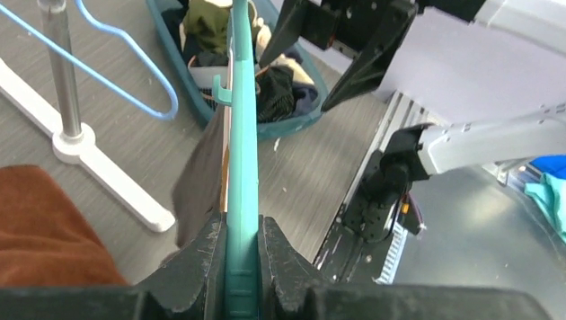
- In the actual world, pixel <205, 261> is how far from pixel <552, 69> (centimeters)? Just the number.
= 87.4
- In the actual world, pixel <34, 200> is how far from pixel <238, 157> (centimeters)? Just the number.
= 46.1
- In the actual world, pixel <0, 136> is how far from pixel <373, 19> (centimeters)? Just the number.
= 50.7
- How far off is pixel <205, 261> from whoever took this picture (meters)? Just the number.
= 0.092
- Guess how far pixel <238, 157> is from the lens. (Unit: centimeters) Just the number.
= 13.4
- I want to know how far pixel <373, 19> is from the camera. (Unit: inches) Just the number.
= 16.1
